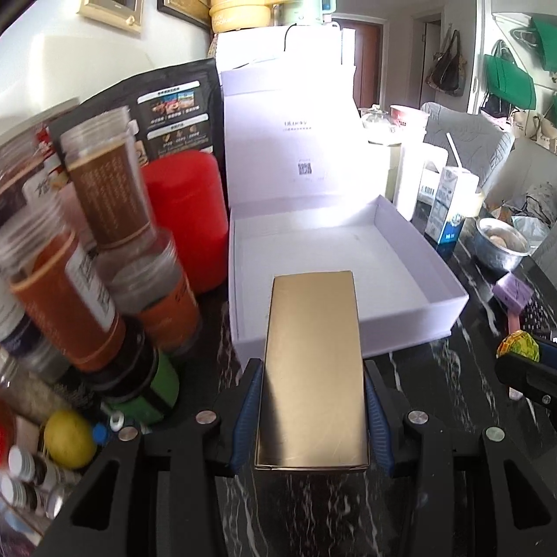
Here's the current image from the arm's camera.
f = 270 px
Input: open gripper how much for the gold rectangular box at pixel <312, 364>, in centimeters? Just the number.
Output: 4.3
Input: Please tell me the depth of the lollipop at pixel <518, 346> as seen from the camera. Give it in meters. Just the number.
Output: 0.114
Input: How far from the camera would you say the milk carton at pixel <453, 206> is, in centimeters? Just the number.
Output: 34.1
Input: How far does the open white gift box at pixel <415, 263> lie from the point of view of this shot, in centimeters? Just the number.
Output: 31.7
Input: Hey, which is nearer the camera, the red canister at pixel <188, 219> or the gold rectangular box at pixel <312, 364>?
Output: gold rectangular box
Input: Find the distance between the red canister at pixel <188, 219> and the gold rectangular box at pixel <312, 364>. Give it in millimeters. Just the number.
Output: 200
